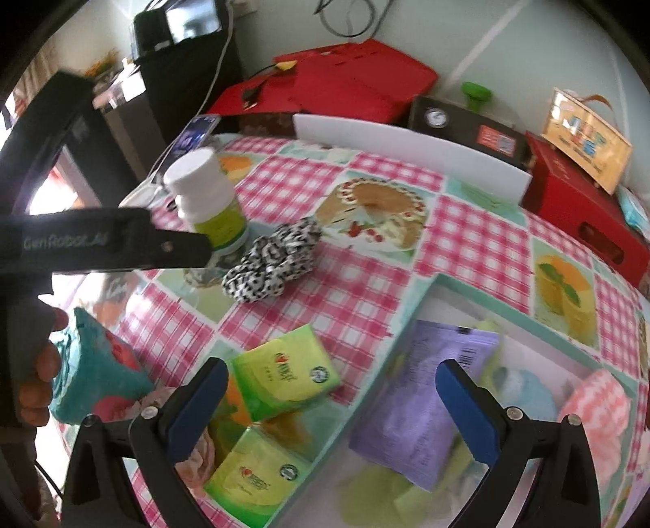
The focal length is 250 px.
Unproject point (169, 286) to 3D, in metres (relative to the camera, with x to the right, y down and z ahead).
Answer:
(-0.167, 0.000, 0.224)

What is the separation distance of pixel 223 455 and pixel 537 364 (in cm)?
25.4

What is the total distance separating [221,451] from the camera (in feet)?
0.452

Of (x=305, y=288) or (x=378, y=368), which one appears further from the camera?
(x=305, y=288)

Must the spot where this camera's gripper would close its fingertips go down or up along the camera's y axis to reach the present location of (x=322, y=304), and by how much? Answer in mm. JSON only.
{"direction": "up", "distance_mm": 22}

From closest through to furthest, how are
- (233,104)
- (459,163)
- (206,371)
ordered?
(206,371)
(459,163)
(233,104)

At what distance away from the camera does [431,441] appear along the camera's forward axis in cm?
10.9

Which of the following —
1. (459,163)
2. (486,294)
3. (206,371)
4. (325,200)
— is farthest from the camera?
(459,163)

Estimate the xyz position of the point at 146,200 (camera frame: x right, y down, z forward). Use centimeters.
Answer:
(-31.3, -14.7, 32.3)

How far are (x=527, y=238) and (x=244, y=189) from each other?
13.97 inches

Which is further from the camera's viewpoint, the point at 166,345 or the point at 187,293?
the point at 187,293

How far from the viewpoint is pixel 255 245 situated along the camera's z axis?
0.205 m

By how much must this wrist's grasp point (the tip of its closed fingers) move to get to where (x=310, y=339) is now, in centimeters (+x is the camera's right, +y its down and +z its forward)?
(-1.3, -0.2, 3.0)

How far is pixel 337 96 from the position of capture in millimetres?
316

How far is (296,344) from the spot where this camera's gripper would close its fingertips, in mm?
36

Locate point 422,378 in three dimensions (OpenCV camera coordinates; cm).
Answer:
(5.8, 5.7, 14.1)

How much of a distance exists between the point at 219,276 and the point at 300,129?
32.4cm

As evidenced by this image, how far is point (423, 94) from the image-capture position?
12.70 inches

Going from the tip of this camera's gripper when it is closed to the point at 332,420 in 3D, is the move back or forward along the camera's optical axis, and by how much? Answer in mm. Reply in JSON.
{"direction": "forward", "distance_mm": 21}

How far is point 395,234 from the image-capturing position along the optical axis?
233 mm

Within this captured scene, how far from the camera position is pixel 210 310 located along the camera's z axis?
204mm

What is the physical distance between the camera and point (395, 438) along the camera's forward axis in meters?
0.120

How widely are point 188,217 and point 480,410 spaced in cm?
23.6

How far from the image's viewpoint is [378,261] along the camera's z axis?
218mm

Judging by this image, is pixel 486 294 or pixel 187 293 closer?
pixel 486 294

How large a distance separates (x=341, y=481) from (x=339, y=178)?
30.1cm

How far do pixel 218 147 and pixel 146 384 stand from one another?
0.412m
